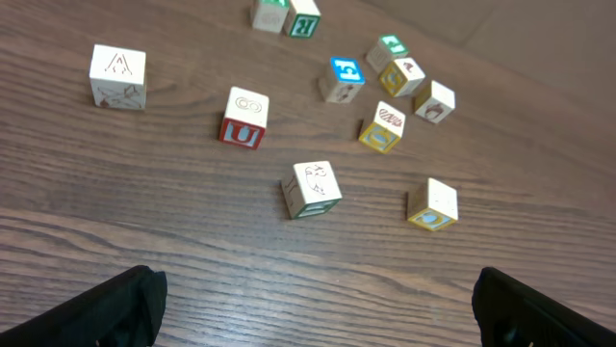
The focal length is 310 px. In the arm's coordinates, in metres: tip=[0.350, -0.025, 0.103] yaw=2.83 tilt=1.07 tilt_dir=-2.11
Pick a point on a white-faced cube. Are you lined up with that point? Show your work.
White-faced cube: at (435, 100)
Spot straight below the gripper: (235, 325)
Gap right in the picture ≈ 0.177 m
Gap up in the picture ≈ 0.223 m
Picture right, in the arm's axes = (cos(yaw), sin(yaw)) = (cos(2.83), sin(2.83)) = (-0.952, 0.307)
Picture up, in the arm's axes = (-sin(yaw), cos(yaw)) = (-0.307, -0.952)
Move = gap right × picture right + gap up × picture up = 0.177 × (-0.952, 0.307) + 0.223 × (-0.307, -0.952) = (-0.237, -0.158) m
Target = tip + move = (0.350, -0.025) + (-0.237, -0.158) = (0.113, -0.183) m
Distance to move = √((-0.237)² + (-0.158)²) = 0.285 m
Lined up (within 0.02 m)? 0.285 ≥ 0.02, so no
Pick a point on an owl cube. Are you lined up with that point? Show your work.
Owl cube: at (433, 201)
Spot straight below the gripper: (235, 325)
Gap right in the picture ≈ 0.140 m
Gap up in the picture ≈ 0.094 m
Picture right, in the arm's axes = (cos(yaw), sin(yaw)) = (cos(2.83), sin(2.83)) = (-0.952, 0.307)
Picture up, in the arm's axes = (-sin(yaw), cos(yaw)) = (-0.307, -0.952)
Move = gap right × picture right + gap up × picture up = 0.140 × (-0.952, 0.307) + 0.094 × (-0.307, -0.952) = (-0.162, -0.047) m
Target = tip + move = (0.350, -0.025) + (-0.162, -0.047) = (0.188, -0.072) m
Distance to move = √((-0.162)² + (-0.047)²) = 0.169 m
Lined up (within 0.02 m)? 0.169 ≥ 0.02, so no
